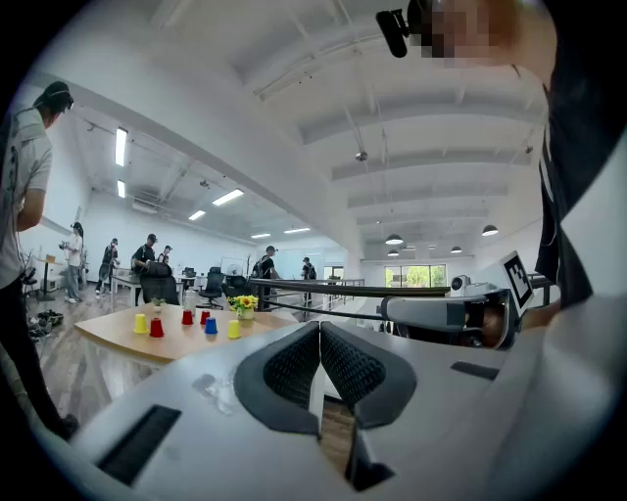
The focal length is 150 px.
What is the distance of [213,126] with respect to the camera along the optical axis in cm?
104.5

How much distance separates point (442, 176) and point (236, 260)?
26.418ft

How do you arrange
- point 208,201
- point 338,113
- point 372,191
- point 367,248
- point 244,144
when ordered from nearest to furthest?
point 244,144 < point 338,113 < point 372,191 < point 208,201 < point 367,248

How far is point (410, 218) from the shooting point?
4.784 meters

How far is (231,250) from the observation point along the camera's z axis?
6.172 m

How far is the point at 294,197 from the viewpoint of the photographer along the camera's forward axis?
7.649 feet

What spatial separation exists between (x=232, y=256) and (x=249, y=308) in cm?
616.4

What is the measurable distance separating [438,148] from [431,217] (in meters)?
2.801

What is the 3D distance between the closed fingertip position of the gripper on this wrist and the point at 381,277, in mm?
6288

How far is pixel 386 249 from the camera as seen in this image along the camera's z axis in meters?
5.891

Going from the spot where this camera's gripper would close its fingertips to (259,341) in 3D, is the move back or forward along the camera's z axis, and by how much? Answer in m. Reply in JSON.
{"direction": "back", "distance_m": 0.035}

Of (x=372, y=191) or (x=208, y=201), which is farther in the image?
(x=208, y=201)

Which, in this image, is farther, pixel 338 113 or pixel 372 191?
pixel 372 191

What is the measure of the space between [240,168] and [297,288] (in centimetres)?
142.5

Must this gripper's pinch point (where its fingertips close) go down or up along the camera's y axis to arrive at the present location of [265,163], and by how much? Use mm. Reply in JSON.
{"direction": "up", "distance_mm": 1199}

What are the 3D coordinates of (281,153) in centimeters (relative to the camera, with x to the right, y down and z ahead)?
(-53.9, -149.3, 200.9)

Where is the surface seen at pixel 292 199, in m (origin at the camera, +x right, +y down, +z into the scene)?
(-0.387, -0.814, 2.272)

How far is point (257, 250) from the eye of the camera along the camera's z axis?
259.18 inches

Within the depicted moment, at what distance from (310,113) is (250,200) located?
3489 mm

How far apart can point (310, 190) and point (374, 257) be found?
4.350 m

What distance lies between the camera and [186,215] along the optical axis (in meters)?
4.551

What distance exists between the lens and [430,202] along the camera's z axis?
393.1 cm

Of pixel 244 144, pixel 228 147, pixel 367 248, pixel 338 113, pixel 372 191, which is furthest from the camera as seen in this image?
pixel 367 248

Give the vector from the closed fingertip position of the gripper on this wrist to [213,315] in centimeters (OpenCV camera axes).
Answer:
(-74.8, 41.6, 77.3)

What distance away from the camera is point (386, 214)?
16.734ft

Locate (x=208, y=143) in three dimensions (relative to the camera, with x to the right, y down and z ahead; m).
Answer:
(-1.037, -1.023, 1.044)
